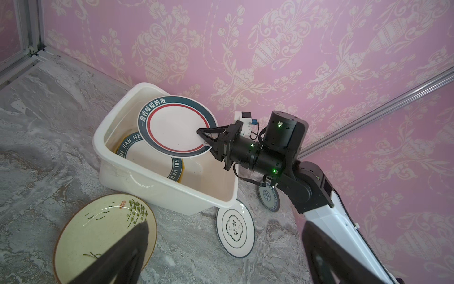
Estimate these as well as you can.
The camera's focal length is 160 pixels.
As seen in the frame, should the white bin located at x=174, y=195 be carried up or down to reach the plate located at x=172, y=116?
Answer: up
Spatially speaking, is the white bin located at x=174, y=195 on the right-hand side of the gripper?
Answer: no
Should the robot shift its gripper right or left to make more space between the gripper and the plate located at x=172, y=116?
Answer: right
